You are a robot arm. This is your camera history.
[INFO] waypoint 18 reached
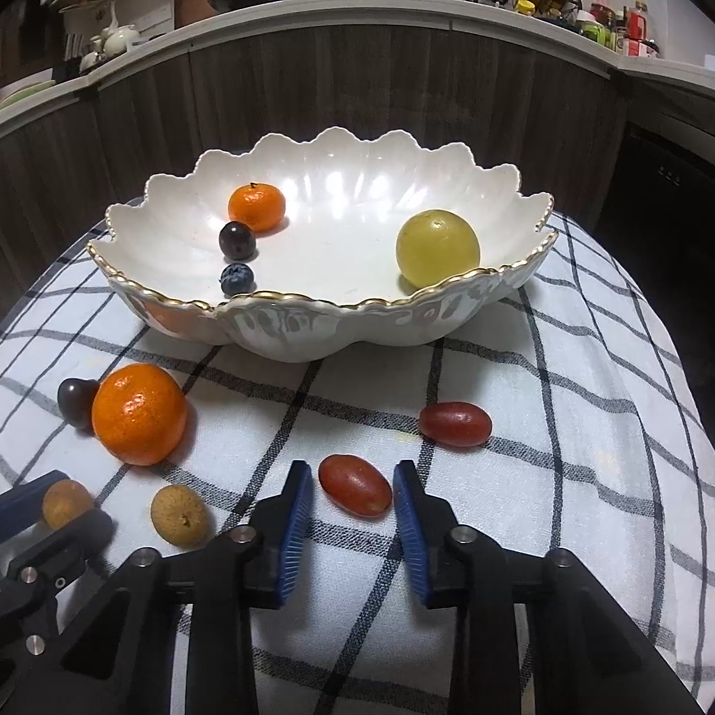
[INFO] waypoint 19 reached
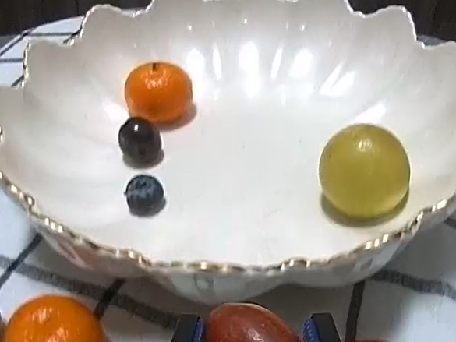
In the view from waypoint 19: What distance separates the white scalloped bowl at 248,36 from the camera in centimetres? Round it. It's about 36 cm away.
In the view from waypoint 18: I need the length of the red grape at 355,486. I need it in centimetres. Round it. I'd guess 3 cm.
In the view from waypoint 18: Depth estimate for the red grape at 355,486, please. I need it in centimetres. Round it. About 11 cm from the camera.
